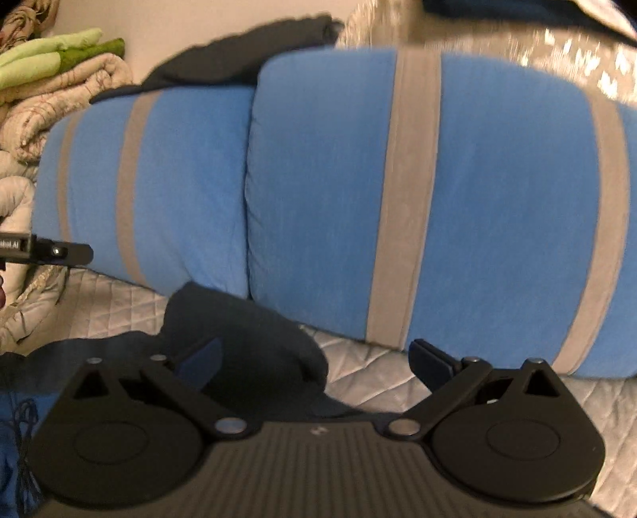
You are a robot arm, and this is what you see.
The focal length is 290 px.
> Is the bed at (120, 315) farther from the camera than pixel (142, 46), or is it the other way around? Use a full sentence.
Checking the bed at (120, 315) against pixel (142, 46), the farther from the camera turns out to be pixel (142, 46).
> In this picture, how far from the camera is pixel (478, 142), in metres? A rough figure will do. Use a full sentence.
Relative to the camera, pixel (478, 142) sits at a depth of 0.20 metres.
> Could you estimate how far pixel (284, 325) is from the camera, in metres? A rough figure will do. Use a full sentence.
The estimated depth of pixel (284, 325) from the camera is 0.24 metres.
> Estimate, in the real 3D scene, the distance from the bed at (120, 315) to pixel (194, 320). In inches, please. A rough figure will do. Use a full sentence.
The direct distance between the bed at (120, 315) and pixel (194, 320) works out to 9 inches.
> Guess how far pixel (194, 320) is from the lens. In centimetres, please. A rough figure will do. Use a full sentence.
The range from the camera to pixel (194, 320) is 24 centimetres.
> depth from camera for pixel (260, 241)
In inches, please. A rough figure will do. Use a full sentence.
In this image, the depth of pixel (260, 241) is roughly 12 inches.
